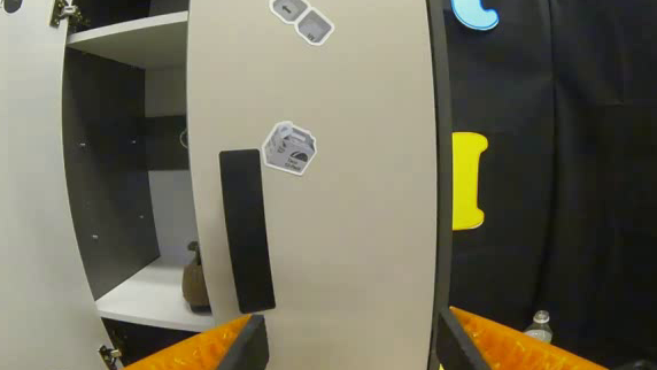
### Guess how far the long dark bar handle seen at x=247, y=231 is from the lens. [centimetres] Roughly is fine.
34 centimetres

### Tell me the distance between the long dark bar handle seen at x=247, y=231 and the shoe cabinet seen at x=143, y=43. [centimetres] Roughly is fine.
36 centimetres

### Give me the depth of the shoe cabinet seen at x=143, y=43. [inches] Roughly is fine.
18 inches

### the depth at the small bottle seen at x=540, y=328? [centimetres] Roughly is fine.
63 centimetres

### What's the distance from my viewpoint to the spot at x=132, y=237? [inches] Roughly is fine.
25 inches

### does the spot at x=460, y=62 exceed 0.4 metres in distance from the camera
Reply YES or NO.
YES

